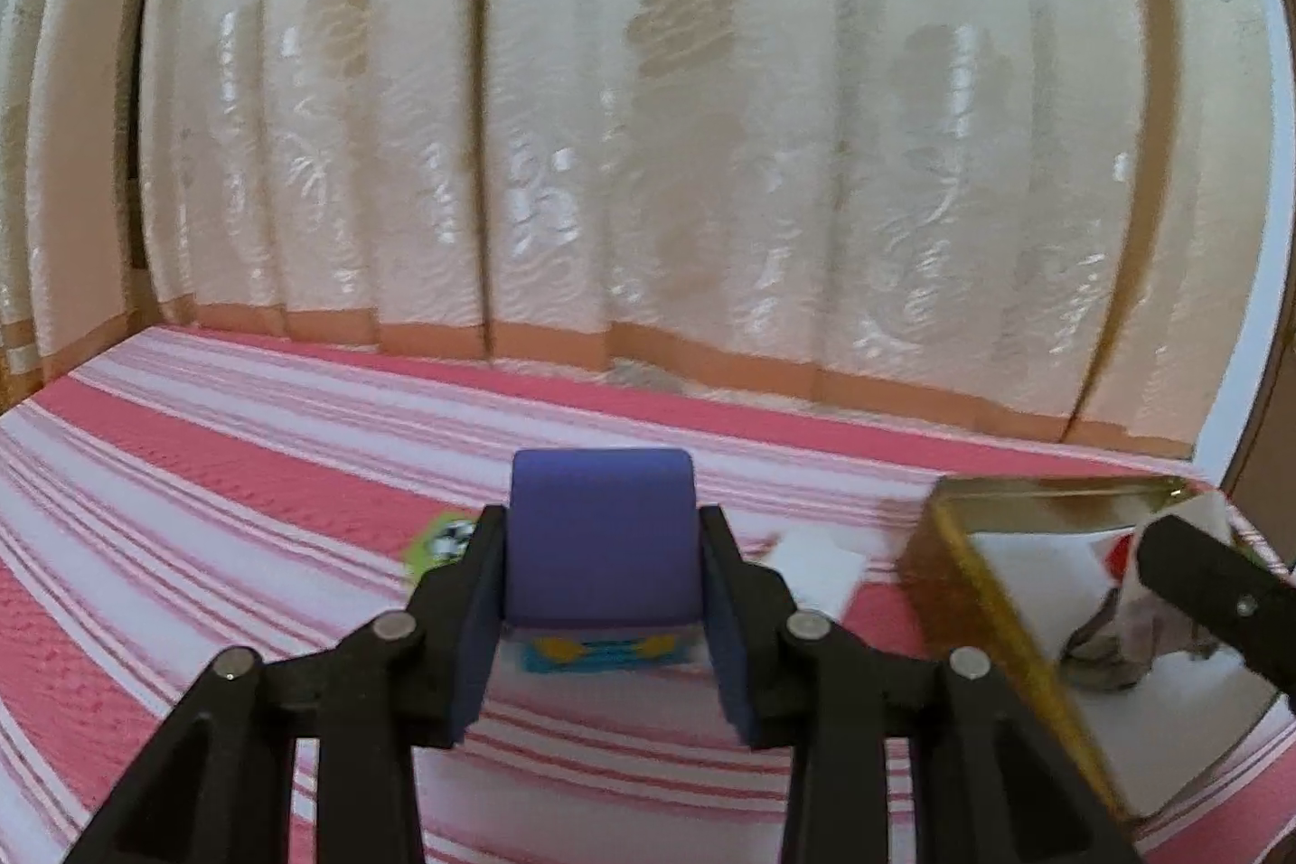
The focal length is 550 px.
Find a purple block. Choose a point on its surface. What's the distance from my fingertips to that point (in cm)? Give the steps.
Where the fingertips would meet: at (600, 525), depth ≈ 13.1 cm
Purple block: at (604, 549), depth ≈ 10.5 cm
Forward = object depth - fingertip depth = 10.5 - 13.1 = -2.6 cm
Right of the fingertips ≈ 0.1 cm
Down from the fingertips ≈ -0.2 cm
Straight-line distance = √(forward² + right² + down²) = √((-2.6)² + 0.1² + (-0.2)²) = 2.6 cm
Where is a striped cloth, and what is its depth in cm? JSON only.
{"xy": [192, 496], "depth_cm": 23.6}
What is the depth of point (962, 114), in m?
0.28
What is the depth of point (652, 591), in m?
0.10
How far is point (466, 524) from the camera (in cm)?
21.0
